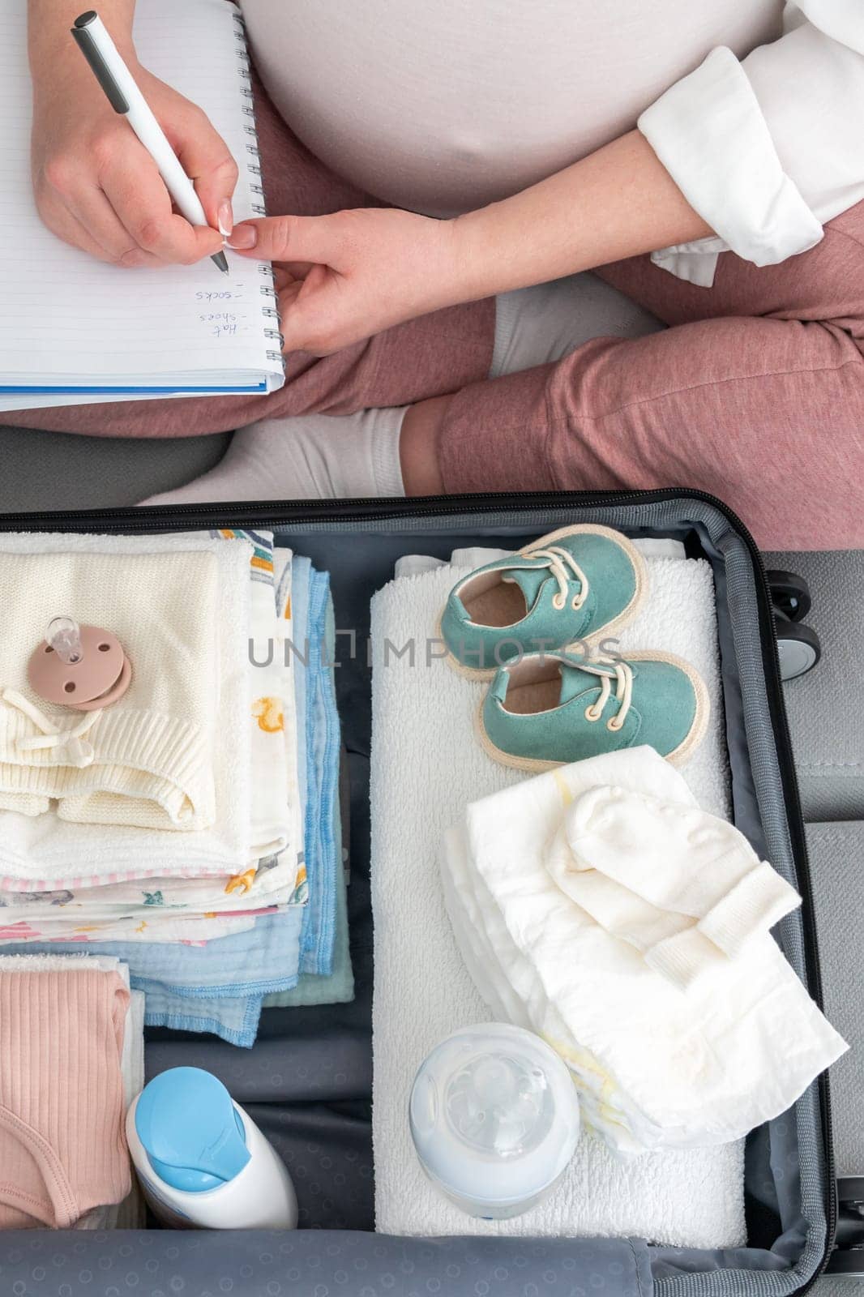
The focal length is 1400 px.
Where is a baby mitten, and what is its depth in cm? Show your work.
Pixel: (667, 879)
Edges: (561, 830), (771, 926)
Span in pixels = sqrt((771 - 561)^2 + (926 - 830)^2) = 231 px
Real span: about 11.1 cm
Depth = focal length * real span / span in pixels = 1400 * 11.1 / 231 = 67.3 cm
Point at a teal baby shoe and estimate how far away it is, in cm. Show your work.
Pixel: (593, 710)
Edges: (479, 717), (707, 699)
Span in pixels = sqrt((707 - 479)^2 + (717 - 699)^2) = 229 px
Real span: about 12.1 cm
Depth = focal length * real span / span in pixels = 1400 * 12.1 / 229 = 74.0 cm
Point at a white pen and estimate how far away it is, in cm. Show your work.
Pixel: (139, 116)
Edges: (79, 14), (227, 271)
Span in pixels = sqrt((227 - 79)^2 + (271 - 14)^2) = 297 px
Real span: about 12.5 cm
Depth = focal length * real span / span in pixels = 1400 * 12.5 / 297 = 58.9 cm
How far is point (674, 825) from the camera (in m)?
0.691
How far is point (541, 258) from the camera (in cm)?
77.8
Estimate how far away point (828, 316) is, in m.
0.768
